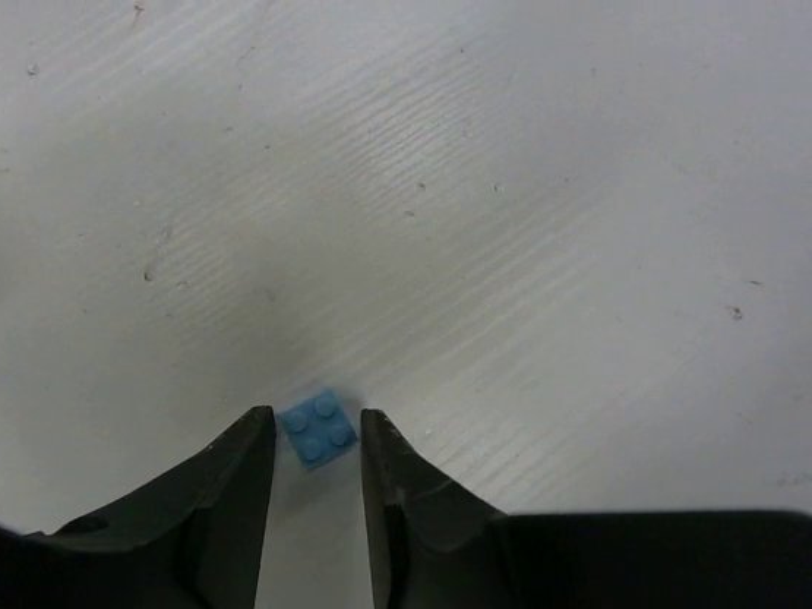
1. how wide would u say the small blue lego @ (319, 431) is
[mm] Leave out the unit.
16
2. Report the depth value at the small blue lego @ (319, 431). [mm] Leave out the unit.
148
